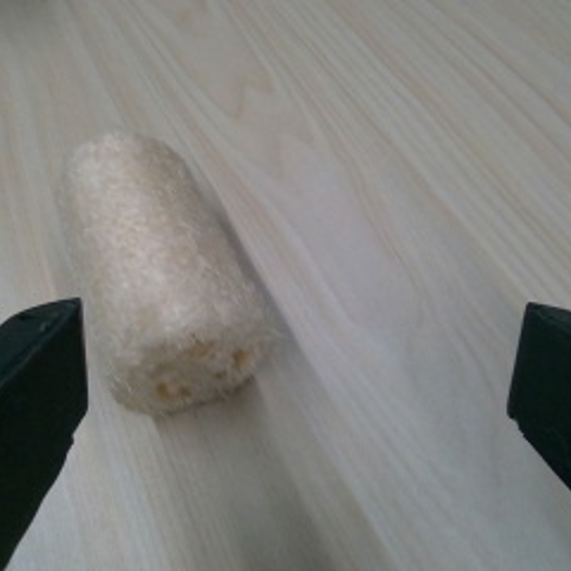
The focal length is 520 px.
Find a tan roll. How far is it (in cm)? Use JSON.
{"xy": [160, 284], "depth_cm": 13.0}
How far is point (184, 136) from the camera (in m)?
0.23
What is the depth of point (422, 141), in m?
0.22
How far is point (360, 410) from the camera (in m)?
0.16
